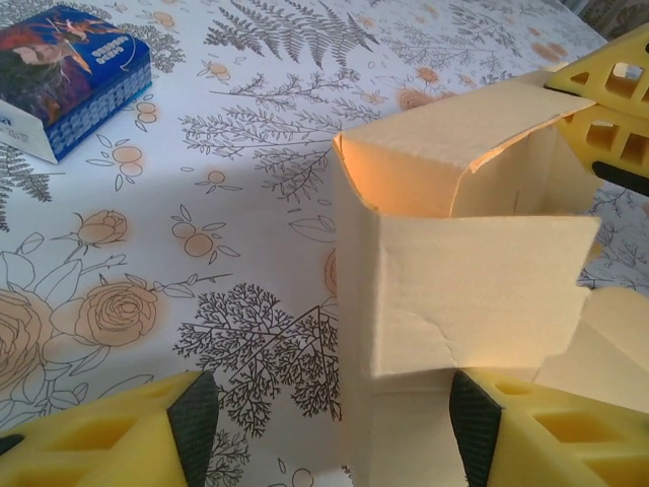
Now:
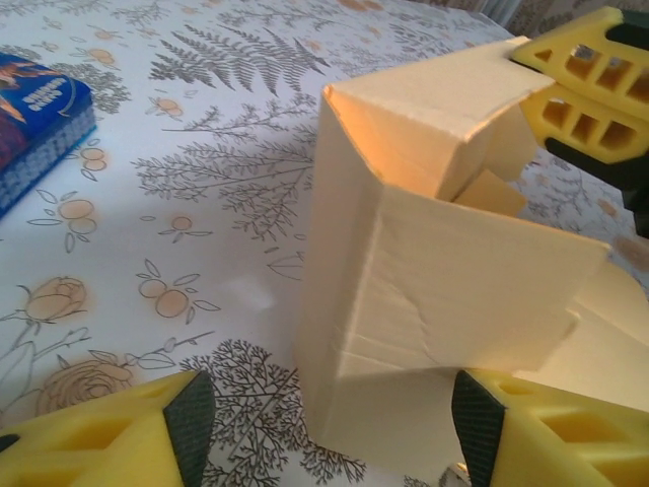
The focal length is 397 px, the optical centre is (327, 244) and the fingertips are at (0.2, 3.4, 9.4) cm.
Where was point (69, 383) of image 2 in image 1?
[106, 297]
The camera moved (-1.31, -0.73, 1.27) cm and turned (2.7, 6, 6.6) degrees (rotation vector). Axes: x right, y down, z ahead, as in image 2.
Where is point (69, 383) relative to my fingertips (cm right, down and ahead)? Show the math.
Same point in image 1: (106, 297)
Lens distortion: small
Without the rotation = (106, 297) rotated by (-2.7, -6, -6.6) degrees = (55, 350)
Parallax in y = 350 - 383 = -33 px
Pixels from centre = 350 - 244 = 106 px
Depth = (focal length × move down - pixels from centre × move ahead) / parallax = (397 × (-0.73) - 106 × 1.27) / (-33) = (-289.81 - 134.62) / (-33) = -424.43 / (-33) = 12.9 cm
Right of the camera = (x - centre x) × depth / focal length = (69 - 327) × 12.9 / 397 = -8.4 cm
Down from the camera = (y - centre y) × depth / focal length = (383 - 244) × 12.9 / 397 = 4.5 cm
Offset = (right, down, depth) - fingertips = (-8.4, 4.5, 12.9) - (0.2, 3.4, 9.4) = (-8.6, 1.1, 3.5) cm
Is that point where the fingertips would close? no
